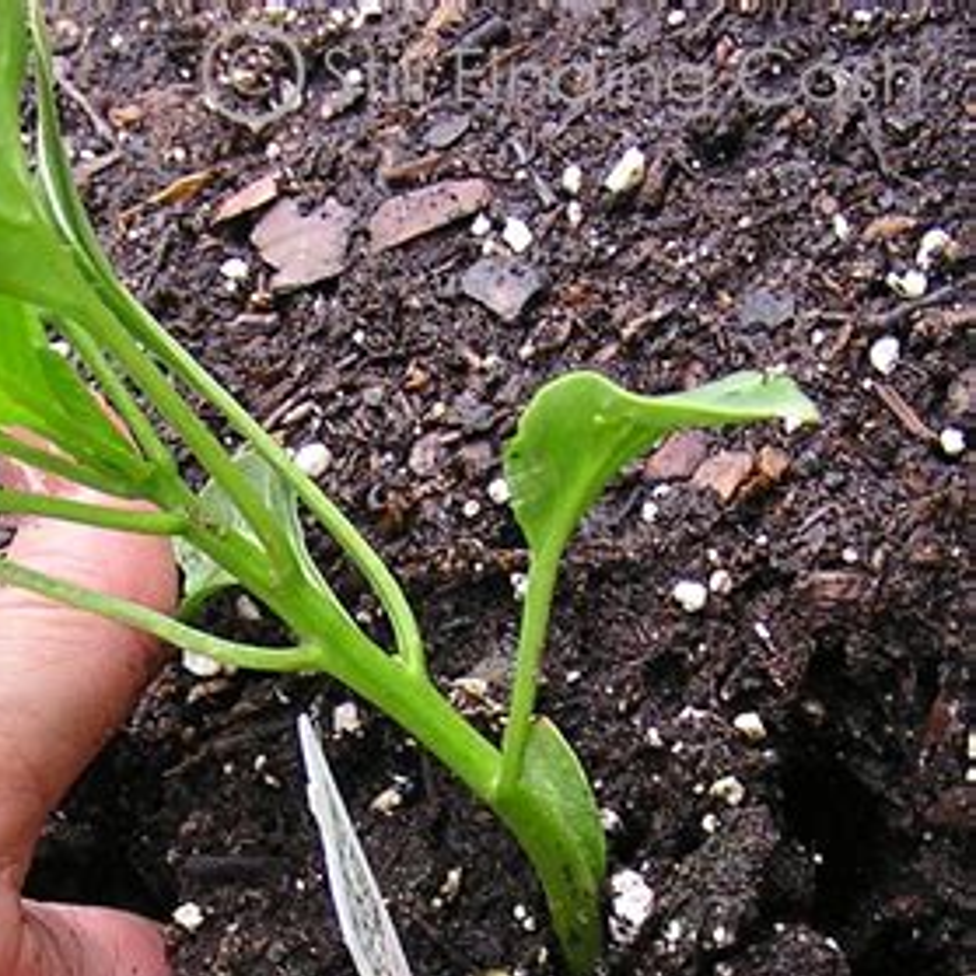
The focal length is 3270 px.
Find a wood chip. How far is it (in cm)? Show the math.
Location: (428, 211)
Edge pixels: (372, 232), (491, 187)
Size in the image = sqrt((491 - 372)^2 + (232 - 187)^2) = 127 px
Real size ≈ 1.9 cm
Distance from the camera = focal length * real size / size in the image = 3270 * 1.9 / 127 = 48.9 cm
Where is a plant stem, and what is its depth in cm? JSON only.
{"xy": [110, 606], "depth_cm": 37.8}
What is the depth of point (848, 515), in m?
0.432
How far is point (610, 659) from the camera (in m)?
0.429
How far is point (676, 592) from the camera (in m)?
0.429
